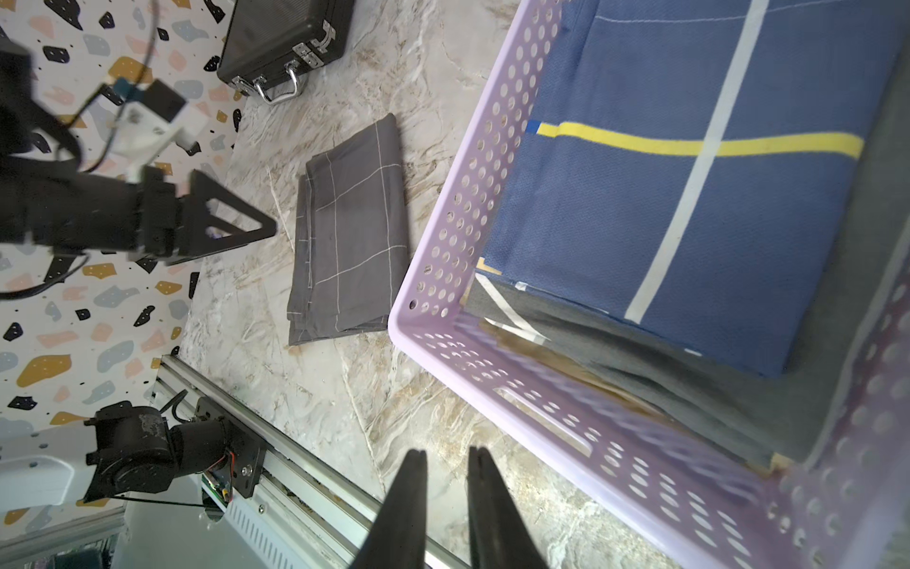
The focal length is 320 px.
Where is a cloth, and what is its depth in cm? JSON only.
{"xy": [352, 257], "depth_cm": 41.0}
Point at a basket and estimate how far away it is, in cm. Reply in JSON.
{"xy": [820, 518], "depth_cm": 14.0}
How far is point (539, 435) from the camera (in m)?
0.180
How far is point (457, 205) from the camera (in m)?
0.258
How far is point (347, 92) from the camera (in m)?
0.487
